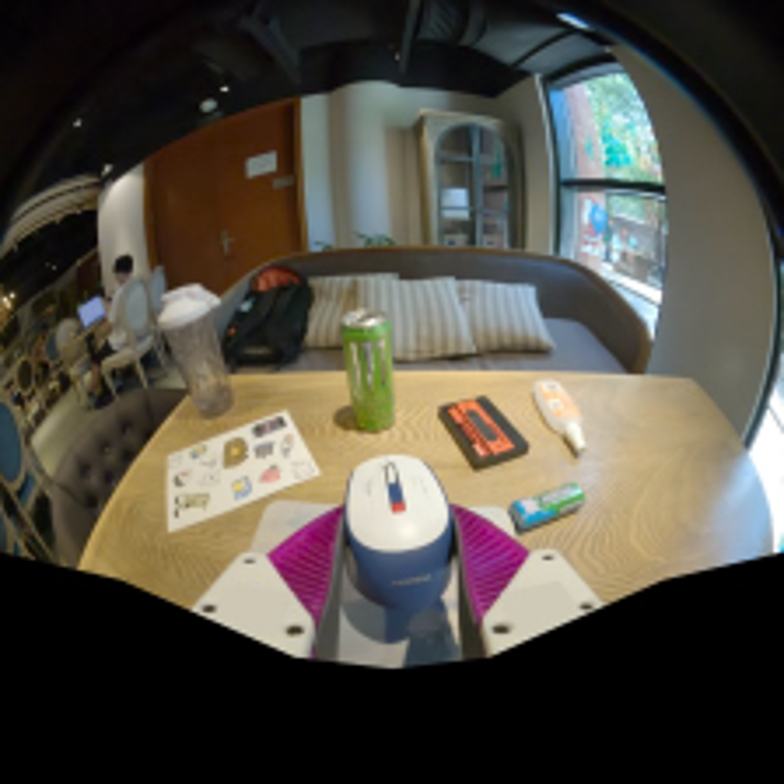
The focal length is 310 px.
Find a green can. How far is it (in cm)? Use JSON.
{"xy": [365, 337], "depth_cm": 34.4}
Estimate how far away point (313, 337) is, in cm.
121.3
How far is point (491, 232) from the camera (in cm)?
235.0
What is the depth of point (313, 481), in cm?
34.8
